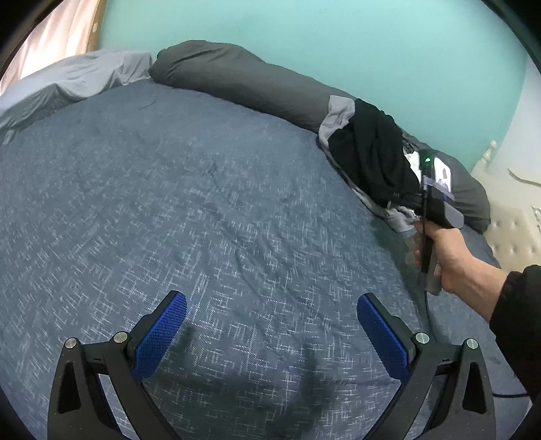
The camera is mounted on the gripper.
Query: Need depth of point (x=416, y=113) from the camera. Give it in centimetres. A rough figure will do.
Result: 78 cm
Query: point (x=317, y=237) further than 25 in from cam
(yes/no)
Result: No
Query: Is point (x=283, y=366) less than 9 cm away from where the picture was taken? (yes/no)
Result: No
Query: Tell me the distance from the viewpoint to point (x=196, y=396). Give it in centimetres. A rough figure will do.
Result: 11 cm
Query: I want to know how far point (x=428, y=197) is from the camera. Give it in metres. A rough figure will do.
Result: 0.23 m
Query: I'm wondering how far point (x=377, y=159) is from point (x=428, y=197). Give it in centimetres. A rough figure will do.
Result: 32 cm
